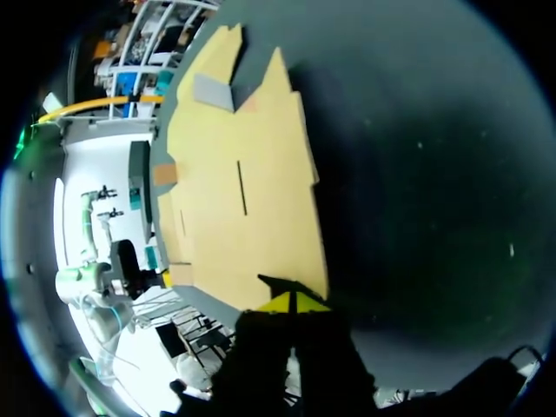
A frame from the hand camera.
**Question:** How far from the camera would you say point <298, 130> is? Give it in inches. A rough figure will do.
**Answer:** Approximately 3in

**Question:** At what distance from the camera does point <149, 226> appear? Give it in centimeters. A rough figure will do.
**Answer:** Approximately 109cm

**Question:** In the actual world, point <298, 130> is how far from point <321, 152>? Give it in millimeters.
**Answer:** Approximately 24mm

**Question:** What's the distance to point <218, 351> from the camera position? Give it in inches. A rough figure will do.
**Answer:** Approximately 65in

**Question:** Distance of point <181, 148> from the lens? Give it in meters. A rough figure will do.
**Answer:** Approximately 0.24m

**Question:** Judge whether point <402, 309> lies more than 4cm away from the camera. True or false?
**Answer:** True

